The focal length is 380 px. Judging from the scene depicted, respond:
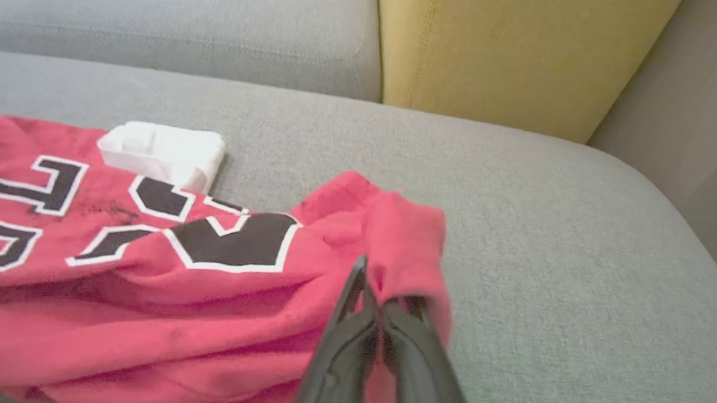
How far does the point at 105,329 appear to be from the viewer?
0.368 feet

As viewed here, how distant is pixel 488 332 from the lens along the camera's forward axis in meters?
0.208

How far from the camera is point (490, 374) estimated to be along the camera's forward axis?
0.627 ft

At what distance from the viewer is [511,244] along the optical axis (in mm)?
262

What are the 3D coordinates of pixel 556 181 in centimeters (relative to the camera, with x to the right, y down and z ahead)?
(17.9, -1.8, 33.7)

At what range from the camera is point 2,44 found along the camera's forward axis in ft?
1.663

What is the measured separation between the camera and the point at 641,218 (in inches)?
12.67

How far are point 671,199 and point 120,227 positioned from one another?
0.538m

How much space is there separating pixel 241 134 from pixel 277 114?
0.149ft

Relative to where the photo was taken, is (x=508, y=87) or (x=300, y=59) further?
(x=300, y=59)

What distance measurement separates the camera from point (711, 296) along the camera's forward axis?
0.875 feet

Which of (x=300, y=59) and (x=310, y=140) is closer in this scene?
(x=310, y=140)

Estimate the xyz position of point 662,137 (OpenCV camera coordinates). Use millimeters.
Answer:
(371, -79, 447)

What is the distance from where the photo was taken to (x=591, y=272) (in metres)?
0.256

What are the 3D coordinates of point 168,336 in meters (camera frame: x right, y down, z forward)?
(-0.053, 0.038, 0.106)

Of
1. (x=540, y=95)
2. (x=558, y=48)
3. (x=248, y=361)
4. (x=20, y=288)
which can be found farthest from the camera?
(x=540, y=95)

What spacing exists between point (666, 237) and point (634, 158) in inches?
8.67

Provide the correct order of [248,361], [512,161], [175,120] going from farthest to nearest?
[512,161] > [175,120] > [248,361]

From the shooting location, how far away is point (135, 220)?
0.497 ft

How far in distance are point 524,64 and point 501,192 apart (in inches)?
9.53

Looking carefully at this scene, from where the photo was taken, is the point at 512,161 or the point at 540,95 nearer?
the point at 512,161

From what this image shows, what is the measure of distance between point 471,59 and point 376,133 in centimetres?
20.5

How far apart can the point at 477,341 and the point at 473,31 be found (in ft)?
1.213
